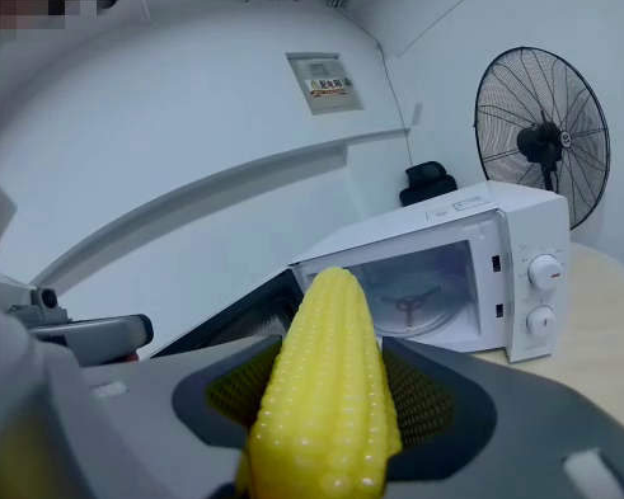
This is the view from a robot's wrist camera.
Looking at this photo, is the point at 331,373 or the point at 179,97 farther from where the picture was taken? the point at 179,97
I need to know: is the corn seen at 323,410 over 0.02 metres from the camera? yes
In this photo, does the point at 240,245 lie less than 2.2 metres from the point the shot was taken from? yes
The point at 393,97 or the point at 413,365: which one is nearer the camera? the point at 413,365
